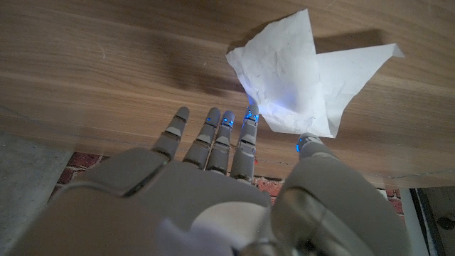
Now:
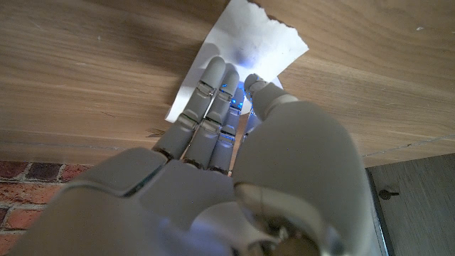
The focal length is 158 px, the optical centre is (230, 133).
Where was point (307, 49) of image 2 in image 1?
[383, 69]
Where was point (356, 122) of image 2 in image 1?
[421, 137]
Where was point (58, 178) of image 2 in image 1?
hidden
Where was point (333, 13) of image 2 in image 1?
[420, 39]
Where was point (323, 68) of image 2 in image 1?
[395, 85]
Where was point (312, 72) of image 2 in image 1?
[383, 88]
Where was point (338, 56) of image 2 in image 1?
[416, 74]
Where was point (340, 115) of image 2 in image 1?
[404, 129]
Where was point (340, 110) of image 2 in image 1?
[404, 124]
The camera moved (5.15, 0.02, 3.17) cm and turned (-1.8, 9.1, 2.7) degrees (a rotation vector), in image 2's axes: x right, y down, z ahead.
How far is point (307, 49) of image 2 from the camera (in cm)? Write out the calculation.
In image 1: (383, 69)
Lens distortion: small, but non-square pixels can throw off triangulation
Depth ≈ 14.2 cm
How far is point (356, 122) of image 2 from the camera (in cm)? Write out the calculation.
In image 1: (421, 137)
Lens distortion: small
Corrected for the turn = (421, 137) rotated by (1.8, -9.1, -2.7) degrees = (369, 125)
Parallax in x = 369 − 356 = 13 px
Pixels from centre = 369 − 230 = 139 px
Depth = (focal length × move right − pixels from centre × move ahead) ÷ parallax = (158 × 5.15 − 139 × 3.17) ÷ 13 = (813.7 − 440.63) ÷ 13 = 373.07 ÷ 13 = 28.7 cm
